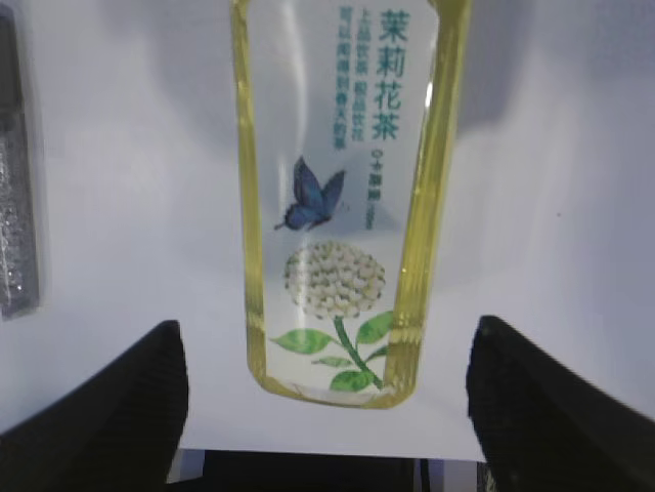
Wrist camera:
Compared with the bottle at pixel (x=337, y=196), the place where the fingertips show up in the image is lower.
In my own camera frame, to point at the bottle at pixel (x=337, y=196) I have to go up.
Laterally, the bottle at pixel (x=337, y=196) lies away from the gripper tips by 0.4 cm to the right.
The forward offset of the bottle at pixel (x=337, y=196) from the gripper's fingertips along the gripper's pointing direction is 2.0 cm.
